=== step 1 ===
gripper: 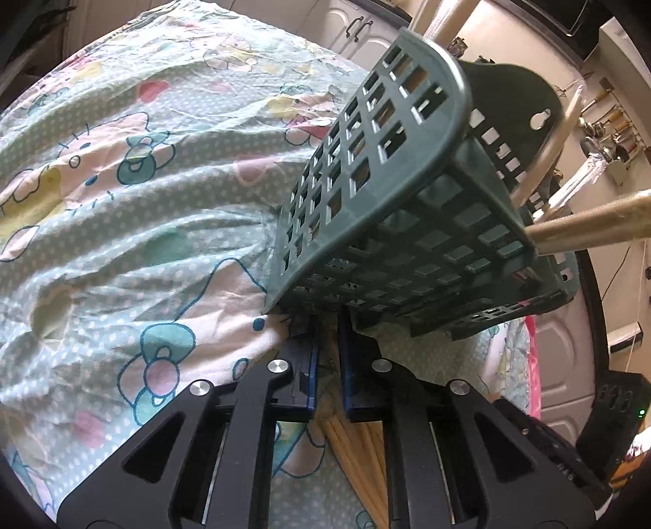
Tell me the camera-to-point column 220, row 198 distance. ~12.7 centimeters.
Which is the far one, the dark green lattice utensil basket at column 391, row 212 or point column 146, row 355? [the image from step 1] Point column 146, row 355.
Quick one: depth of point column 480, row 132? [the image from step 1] ~9.8 centimeters.
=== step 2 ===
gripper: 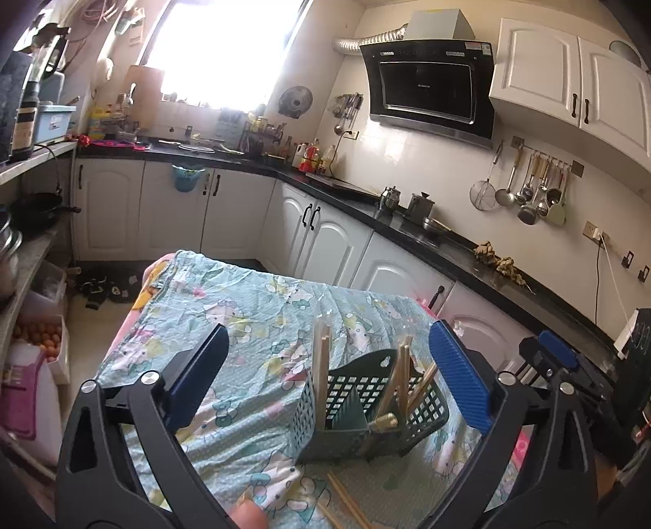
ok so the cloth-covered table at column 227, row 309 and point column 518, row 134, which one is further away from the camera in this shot Point column 518, row 134.
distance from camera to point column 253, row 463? ~21.9 centimeters.
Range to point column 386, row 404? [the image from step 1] ~6.4 centimeters.
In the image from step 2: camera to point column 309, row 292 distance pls ~63.6 centimeters.
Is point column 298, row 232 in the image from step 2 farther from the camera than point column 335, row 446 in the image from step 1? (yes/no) Yes.
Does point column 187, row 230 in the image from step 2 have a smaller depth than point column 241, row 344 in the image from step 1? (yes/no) No.
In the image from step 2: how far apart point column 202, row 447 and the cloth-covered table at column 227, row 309 ~29.1 centimeters.
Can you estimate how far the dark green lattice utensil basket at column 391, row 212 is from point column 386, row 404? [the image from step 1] ~5.4 centimeters.
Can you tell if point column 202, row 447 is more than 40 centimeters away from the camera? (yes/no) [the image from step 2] No.
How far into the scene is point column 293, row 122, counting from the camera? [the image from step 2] ~188.3 centimeters.
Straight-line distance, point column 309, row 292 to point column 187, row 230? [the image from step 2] ~105.2 centimeters.
